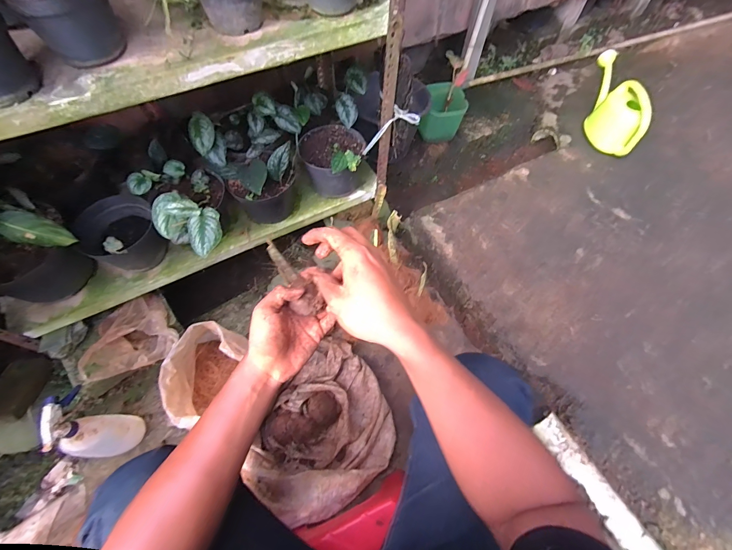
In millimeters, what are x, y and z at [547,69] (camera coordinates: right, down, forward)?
(838, -949, 1530)

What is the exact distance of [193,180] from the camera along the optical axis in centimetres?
81.6

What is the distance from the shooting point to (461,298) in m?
1.079

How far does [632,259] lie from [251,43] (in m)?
1.250

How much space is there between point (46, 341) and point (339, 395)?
2.305 feet

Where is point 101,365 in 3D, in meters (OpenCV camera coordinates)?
(-0.621, 0.211, 0.777)

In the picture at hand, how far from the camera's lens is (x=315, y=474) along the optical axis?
718 mm

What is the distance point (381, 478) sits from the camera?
2.476 feet

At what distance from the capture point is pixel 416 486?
43.2 centimetres

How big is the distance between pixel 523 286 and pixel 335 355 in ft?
2.086

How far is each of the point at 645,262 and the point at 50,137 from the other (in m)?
1.685

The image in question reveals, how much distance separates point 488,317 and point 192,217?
0.852 metres

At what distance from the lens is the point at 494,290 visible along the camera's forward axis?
1039mm

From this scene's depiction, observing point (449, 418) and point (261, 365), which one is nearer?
point (449, 418)

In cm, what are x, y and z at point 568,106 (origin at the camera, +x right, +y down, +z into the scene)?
(87.7, -72.7, 142.9)

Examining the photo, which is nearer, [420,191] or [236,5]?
[236,5]

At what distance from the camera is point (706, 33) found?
67.74 inches

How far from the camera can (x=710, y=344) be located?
964 mm

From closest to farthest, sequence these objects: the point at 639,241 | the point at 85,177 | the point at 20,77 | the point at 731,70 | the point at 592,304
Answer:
1. the point at 20,77
2. the point at 85,177
3. the point at 592,304
4. the point at 639,241
5. the point at 731,70

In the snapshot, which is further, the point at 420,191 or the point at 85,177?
the point at 420,191

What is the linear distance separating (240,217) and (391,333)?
28.76 inches

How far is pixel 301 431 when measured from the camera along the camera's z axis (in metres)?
0.784

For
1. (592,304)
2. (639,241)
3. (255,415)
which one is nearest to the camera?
(255,415)
